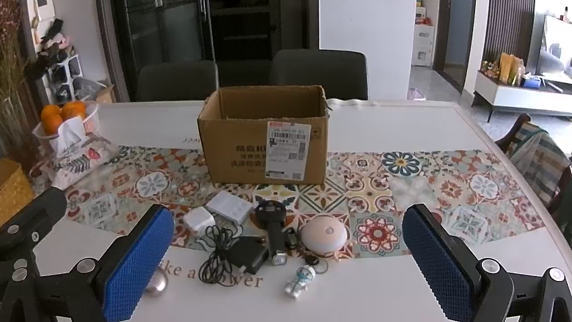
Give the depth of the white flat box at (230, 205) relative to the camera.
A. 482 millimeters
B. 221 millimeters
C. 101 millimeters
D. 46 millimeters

A. 482 millimeters

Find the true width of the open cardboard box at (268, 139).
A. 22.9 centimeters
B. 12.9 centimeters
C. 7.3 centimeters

A. 22.9 centimeters

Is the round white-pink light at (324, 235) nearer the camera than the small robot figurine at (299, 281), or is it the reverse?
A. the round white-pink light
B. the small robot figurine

B. the small robot figurine

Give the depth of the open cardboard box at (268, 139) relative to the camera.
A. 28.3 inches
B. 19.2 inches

B. 19.2 inches

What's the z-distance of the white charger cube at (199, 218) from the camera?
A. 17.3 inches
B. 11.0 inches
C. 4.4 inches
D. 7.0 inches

A. 17.3 inches

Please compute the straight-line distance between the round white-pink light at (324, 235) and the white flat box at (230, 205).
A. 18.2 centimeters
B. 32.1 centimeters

A. 18.2 centimeters

